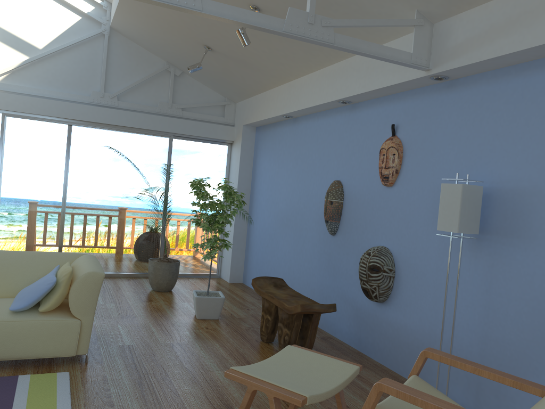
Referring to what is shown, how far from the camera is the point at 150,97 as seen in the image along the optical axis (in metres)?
6.39

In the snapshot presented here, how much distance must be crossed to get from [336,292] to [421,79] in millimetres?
2100

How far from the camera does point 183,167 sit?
6.65 meters

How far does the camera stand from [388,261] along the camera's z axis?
3737 mm

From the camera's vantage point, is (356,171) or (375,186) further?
(356,171)

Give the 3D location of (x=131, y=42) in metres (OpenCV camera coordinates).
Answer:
(-1.87, -2.14, 6.25)

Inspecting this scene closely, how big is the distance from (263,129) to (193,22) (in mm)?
1862

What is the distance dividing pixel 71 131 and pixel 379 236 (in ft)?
13.7

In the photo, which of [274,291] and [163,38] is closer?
[274,291]

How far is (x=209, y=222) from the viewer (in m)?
4.67

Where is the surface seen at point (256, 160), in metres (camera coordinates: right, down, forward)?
(-0.22, -0.61, 6.51)

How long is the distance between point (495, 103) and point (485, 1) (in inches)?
24.0

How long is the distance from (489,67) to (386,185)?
122 cm

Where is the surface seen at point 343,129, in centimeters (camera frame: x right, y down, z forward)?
(68, -72, 457)

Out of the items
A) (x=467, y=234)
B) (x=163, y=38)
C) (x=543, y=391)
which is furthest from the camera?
(x=163, y=38)

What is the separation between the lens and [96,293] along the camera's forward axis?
10.7ft

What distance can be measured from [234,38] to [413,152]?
90.3 inches

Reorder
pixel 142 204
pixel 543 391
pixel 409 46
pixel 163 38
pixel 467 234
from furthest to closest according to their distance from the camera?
pixel 142 204 → pixel 163 38 → pixel 409 46 → pixel 467 234 → pixel 543 391

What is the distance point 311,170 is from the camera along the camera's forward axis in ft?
16.7

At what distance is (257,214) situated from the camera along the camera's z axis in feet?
20.8

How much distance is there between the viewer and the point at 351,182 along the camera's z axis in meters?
4.38

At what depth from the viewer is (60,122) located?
19.4ft

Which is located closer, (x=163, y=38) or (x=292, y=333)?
(x=292, y=333)
